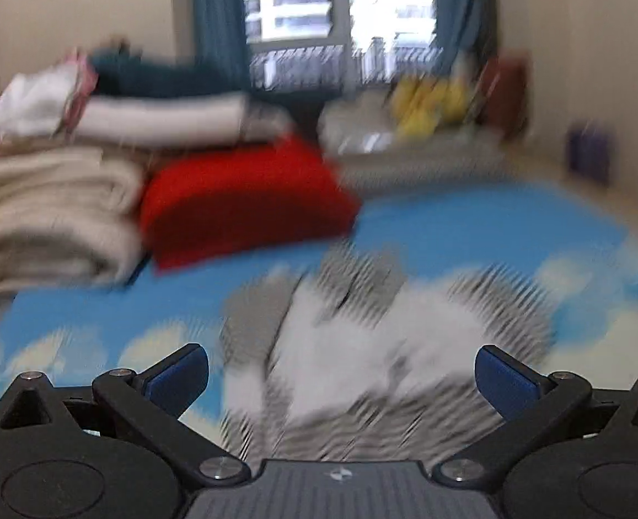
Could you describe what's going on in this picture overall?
A two-jawed gripper with dark pads is pointed at a rumpled grey-and-white cloth with striped areas, lying on a blue surface with pale patches. Behind it are folded textiles, including a bright red one, and a window with curtains lets in daylight. The picture is rather blurry.
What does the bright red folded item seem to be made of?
Fabric
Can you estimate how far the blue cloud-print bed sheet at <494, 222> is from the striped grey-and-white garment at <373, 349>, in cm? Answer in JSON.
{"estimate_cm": 71.6}
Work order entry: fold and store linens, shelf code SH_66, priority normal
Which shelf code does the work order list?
SH_66
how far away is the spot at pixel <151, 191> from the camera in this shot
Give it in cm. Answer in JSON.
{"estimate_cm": 103.5}
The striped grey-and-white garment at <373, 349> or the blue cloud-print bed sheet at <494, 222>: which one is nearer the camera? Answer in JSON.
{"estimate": "striped grey-and-white garment"}
